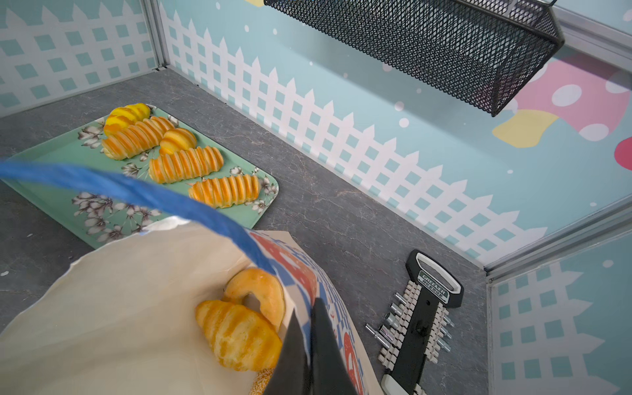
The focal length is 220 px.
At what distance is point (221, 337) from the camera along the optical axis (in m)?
0.271

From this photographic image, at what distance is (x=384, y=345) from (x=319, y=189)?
0.339 m

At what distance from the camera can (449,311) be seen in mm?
470

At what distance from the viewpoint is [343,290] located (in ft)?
1.448

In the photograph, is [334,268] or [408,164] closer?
[334,268]

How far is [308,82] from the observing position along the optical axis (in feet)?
1.863

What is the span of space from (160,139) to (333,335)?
59.5 centimetres

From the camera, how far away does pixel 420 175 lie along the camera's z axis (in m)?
0.551

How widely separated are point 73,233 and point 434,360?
0.672 metres

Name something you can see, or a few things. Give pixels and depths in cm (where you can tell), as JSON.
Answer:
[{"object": "ring bagel", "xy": [260, 290]}, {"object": "striped croissant", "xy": [239, 335], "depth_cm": 27.1}]

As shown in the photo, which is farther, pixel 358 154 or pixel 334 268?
pixel 358 154

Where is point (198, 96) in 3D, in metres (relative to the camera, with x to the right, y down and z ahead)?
(-0.347, -0.268, 0.689)

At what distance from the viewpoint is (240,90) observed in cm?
69.6

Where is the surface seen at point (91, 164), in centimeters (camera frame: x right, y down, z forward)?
(-46.1, -4.8, 46.4)

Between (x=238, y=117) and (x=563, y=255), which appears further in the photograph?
(x=238, y=117)

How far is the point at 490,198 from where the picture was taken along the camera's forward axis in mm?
497

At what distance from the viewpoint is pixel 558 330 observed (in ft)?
1.306

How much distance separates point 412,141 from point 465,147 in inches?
4.17
